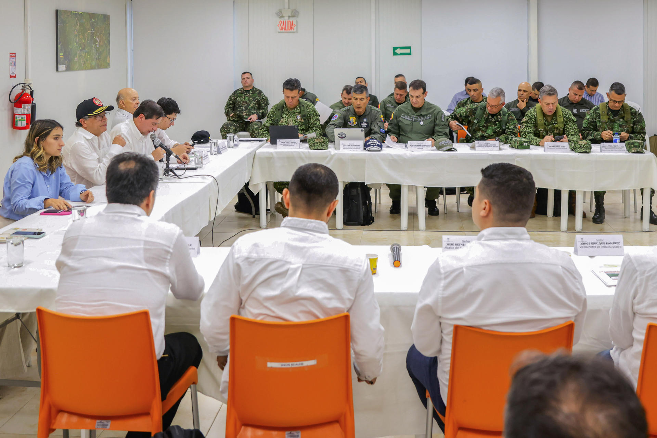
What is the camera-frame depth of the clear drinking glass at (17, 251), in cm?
230.3
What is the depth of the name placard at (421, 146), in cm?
563.7
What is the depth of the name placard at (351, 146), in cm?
568.0
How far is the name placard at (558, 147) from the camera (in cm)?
545.3
